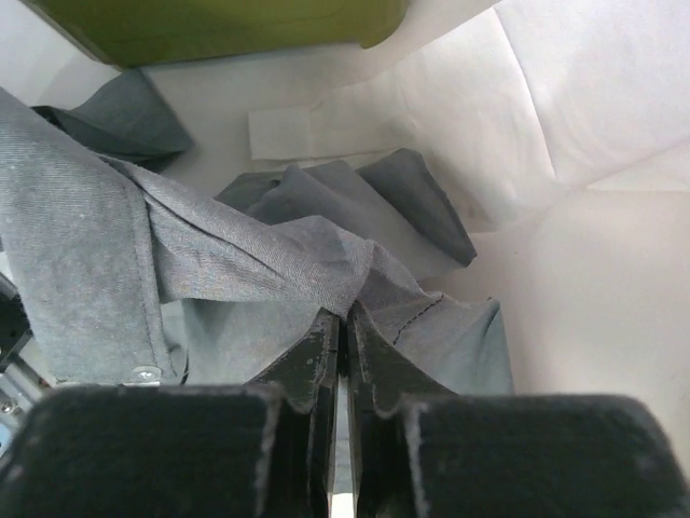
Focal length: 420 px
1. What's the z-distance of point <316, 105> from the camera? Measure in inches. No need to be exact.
I'd say 16 inches.
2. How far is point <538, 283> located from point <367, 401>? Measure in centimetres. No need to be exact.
I get 32 centimetres.
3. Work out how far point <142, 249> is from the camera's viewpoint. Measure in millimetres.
Close to 134 millimetres.
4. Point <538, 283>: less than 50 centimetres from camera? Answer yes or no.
yes
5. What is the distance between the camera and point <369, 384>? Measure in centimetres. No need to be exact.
I'd say 8 centimetres.
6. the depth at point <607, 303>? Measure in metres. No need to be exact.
Somewhere near 0.34 metres.
